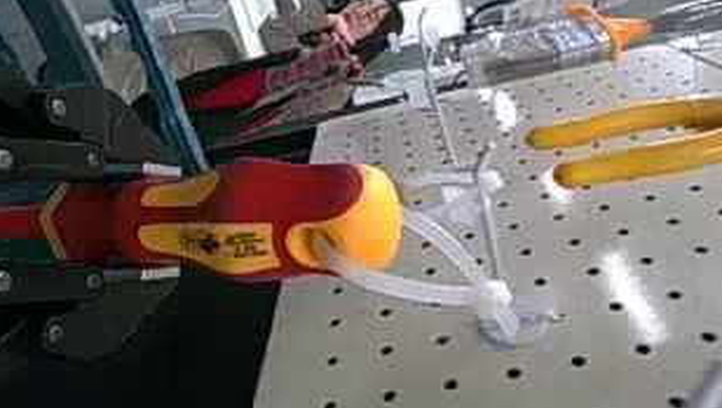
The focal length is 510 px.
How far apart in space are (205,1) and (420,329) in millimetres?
1644

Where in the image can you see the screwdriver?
(254, 221)

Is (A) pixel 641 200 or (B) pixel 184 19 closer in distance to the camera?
(A) pixel 641 200

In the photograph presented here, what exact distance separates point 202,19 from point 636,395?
1.75 m

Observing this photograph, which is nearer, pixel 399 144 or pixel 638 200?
pixel 638 200

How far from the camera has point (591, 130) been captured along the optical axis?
0.23m

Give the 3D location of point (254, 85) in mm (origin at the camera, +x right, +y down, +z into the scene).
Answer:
(-72, -80, 350)

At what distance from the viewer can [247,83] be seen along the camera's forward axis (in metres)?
0.35

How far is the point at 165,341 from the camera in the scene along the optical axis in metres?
0.32

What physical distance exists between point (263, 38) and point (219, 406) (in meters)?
1.70

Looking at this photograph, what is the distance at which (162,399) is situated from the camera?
0.905 ft

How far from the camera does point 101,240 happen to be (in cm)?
13.6

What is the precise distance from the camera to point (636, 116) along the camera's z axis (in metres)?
0.23

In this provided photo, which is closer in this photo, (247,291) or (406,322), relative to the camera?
(406,322)

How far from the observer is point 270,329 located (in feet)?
1.03

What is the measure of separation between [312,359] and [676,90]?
0.41 metres

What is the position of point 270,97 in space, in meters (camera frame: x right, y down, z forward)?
(-0.060, -0.072, 0.348)

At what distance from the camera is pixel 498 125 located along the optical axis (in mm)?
492
